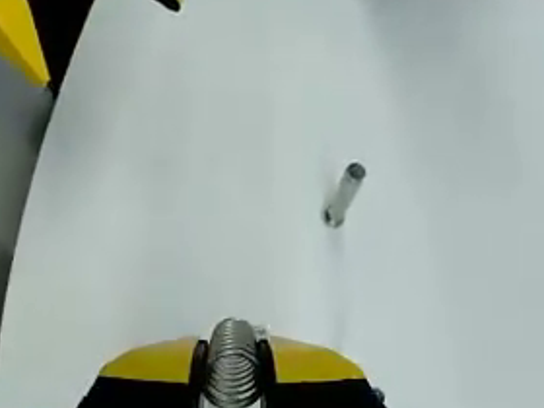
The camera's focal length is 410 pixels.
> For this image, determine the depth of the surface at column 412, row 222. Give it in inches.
Its depth is about 10.8 in.
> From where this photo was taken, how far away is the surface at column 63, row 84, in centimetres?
The depth is 30.2 cm.
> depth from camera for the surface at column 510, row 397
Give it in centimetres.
About 22.4 cm.
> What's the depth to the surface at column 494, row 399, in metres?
Somewhere near 0.224 m.
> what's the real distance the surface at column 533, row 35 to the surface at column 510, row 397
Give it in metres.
Best guess: 0.406 m.
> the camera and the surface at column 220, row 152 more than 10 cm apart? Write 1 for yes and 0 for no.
1
